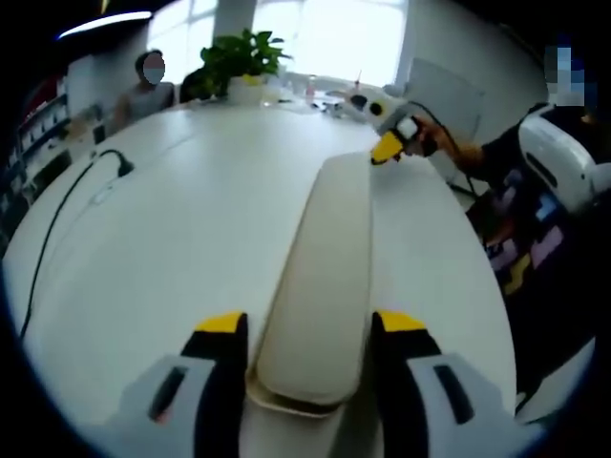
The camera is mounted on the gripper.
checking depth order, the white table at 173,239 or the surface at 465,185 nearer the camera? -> white table at 173,239
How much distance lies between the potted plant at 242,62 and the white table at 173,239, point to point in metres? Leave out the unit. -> 0.811
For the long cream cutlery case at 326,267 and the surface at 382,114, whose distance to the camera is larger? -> surface at 382,114
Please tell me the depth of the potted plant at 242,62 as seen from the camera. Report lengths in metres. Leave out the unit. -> 0.571
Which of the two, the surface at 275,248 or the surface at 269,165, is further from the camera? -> surface at 269,165
